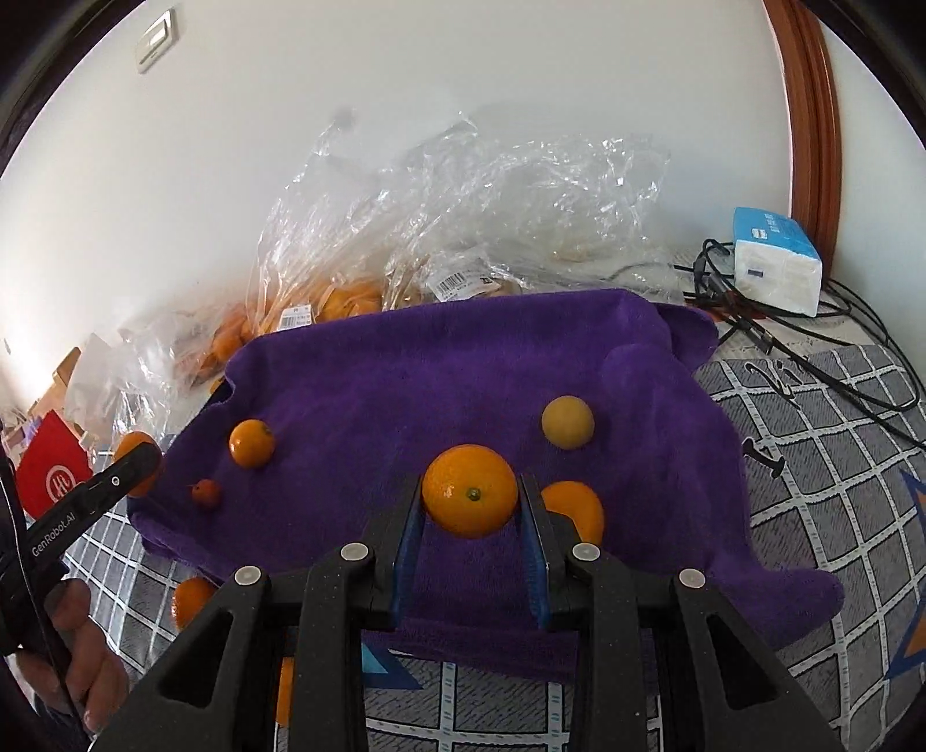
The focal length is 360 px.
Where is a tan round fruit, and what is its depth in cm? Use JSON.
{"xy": [567, 421], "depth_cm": 16.5}
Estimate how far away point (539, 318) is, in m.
0.231
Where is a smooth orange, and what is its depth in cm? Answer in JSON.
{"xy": [467, 486], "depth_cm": 9.9}
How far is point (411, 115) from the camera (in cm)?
28.1
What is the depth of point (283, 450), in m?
0.222
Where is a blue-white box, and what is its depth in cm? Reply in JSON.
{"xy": [763, 277], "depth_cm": 21.6}
